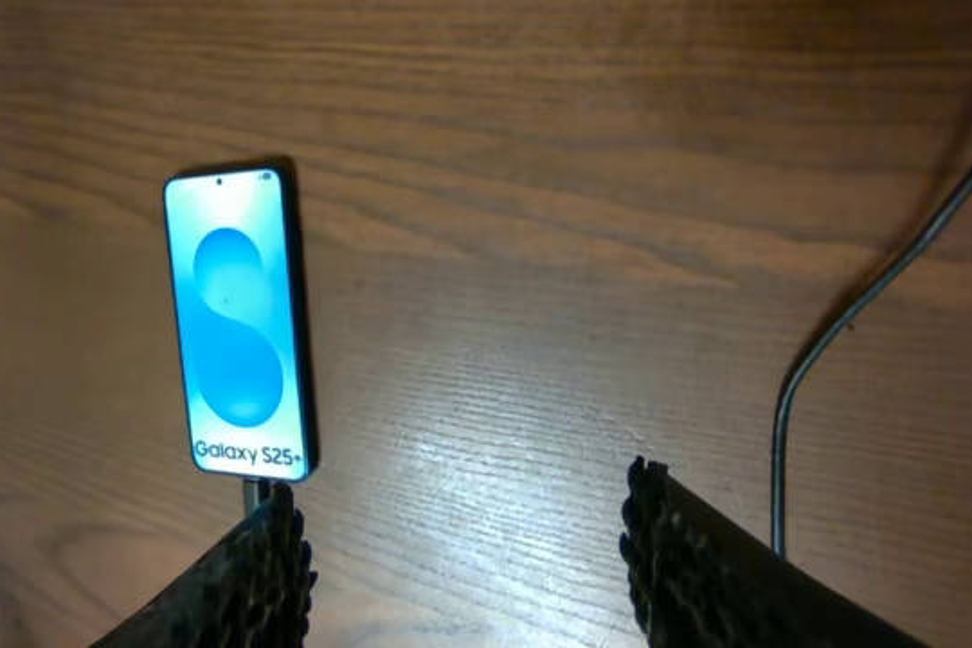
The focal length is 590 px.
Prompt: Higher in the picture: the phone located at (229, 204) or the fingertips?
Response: the phone located at (229, 204)

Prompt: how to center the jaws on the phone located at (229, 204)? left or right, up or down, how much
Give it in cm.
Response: left: 10.7, up: 0.5

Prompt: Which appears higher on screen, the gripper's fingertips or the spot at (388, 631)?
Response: the gripper's fingertips

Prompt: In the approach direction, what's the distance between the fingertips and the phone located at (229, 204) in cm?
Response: 21.0

